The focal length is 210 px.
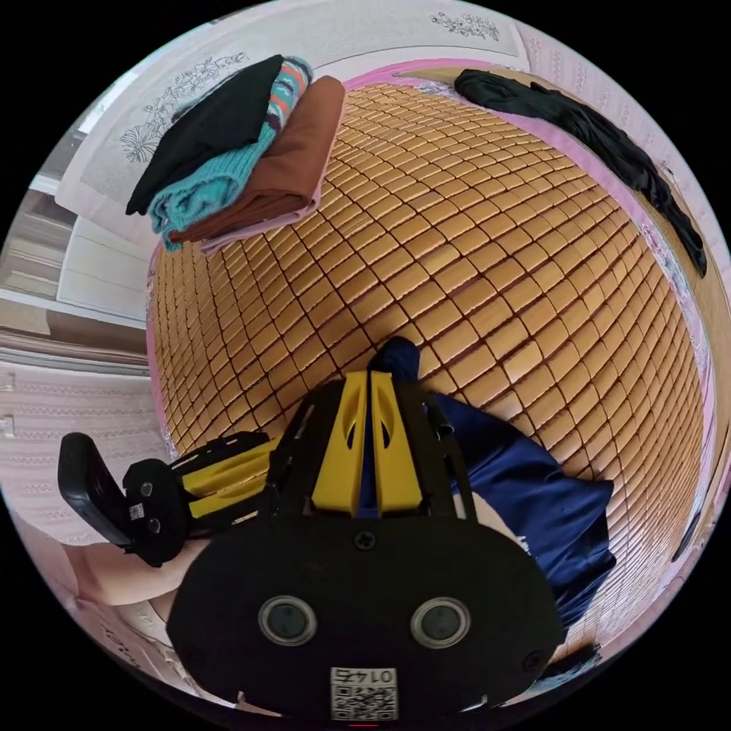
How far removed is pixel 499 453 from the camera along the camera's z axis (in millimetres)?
149

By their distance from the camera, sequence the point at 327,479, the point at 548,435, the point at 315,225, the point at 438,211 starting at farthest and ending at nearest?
the point at 315,225 > the point at 438,211 > the point at 548,435 > the point at 327,479

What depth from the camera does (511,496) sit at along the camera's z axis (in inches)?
5.72

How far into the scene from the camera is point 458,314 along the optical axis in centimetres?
17.5

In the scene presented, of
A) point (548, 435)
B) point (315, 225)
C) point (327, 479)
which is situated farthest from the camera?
point (315, 225)

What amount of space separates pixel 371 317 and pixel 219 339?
0.220 m

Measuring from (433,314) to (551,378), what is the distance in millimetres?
123

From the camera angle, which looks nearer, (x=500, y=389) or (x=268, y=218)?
(x=500, y=389)

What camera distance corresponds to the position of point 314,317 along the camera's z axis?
21.7cm

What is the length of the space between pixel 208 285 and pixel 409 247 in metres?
0.329

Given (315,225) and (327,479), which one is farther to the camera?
(315,225)

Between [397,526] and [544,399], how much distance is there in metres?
0.179

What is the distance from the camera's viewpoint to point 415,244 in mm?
193

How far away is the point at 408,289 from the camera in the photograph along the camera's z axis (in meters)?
0.190

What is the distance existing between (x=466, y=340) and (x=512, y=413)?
7.4cm

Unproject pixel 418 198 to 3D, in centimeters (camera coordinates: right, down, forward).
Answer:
(6.5, -20.4, 19.7)

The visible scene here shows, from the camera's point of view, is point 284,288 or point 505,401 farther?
point 284,288

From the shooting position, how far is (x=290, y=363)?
0.220m

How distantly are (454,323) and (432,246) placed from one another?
0.086 meters

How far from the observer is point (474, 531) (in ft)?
0.144

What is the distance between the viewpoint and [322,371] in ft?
0.680

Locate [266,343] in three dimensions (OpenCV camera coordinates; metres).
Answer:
(-0.112, -0.034, 0.233)

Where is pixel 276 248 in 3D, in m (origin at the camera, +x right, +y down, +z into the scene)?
(-0.120, -0.171, 0.252)
